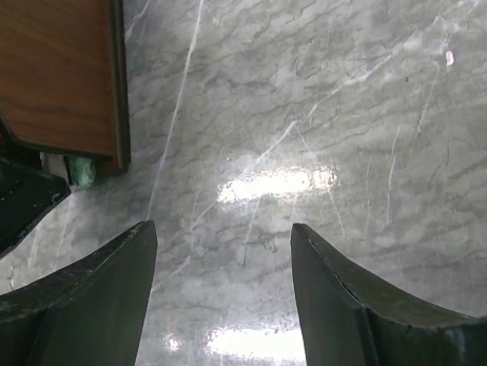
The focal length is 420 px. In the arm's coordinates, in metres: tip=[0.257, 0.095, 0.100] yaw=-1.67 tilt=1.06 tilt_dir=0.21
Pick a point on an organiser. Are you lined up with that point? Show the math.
Organiser: pixel (27, 46)
Where the gripper would land, going straight down: (307, 230)
Error right in the image ≈ -0.128 m
Error up in the image ≈ 0.100 m
Image right, in the arm's axes = (cos(yaw), sin(yaw)) = (cos(-1.67), sin(-1.67)) = (-0.099, -0.995)
Image up, in the arm's axes = (-sin(yaw), cos(yaw)) = (0.995, -0.099)
Move = error right × image right + error up × image up = -0.128 × (-0.099, -0.995) + 0.100 × (0.995, -0.099) = (0.112, 0.117) m
New position = tip + move = (0.257, 0.095) + (0.112, 0.117) = (0.369, 0.212) m
Distance to move = √(0.112² + 0.117²) = 0.162 m
Lined up (within 0.02 m)? 0.162 ≥ 0.02, so no
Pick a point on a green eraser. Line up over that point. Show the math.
Green eraser: pixel (81, 171)
Where the gripper would land, going straight down: (307, 230)
Error right in the image ≈ -0.141 m
Error up in the image ≈ 0.038 m
Image right, in the arm's axes = (cos(yaw), sin(yaw)) = (cos(-1.67), sin(-1.67)) = (-0.099, -0.995)
Image up, in the arm's axes = (-sin(yaw), cos(yaw)) = (0.995, -0.099)
Move = error right × image right + error up × image up = -0.141 × (-0.099, -0.995) + 0.038 × (0.995, -0.099) = (0.052, 0.137) m
New position = tip + move = (0.257, 0.095) + (0.052, 0.137) = (0.309, 0.232) m
Distance to move = √(0.052² + 0.137²) = 0.147 m
Lined up already (within 0.02 m)? 0.147 ≥ 0.02, so no
